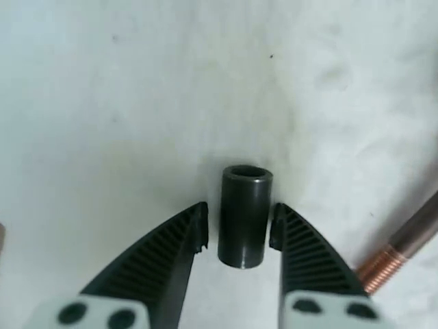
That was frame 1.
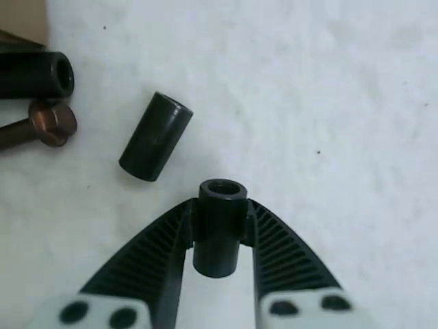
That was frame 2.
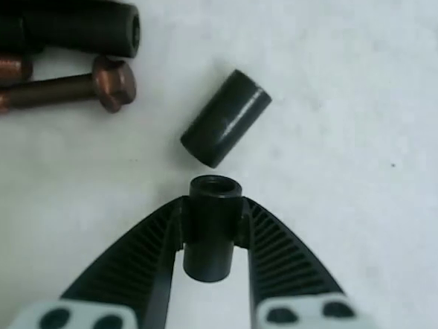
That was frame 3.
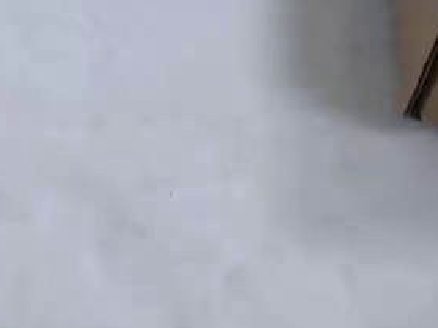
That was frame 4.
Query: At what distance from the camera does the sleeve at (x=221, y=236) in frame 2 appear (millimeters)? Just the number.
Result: 119
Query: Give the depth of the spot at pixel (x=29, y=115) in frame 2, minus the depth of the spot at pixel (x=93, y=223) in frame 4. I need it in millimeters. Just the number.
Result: -54
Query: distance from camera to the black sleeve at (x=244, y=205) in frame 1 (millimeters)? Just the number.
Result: 116
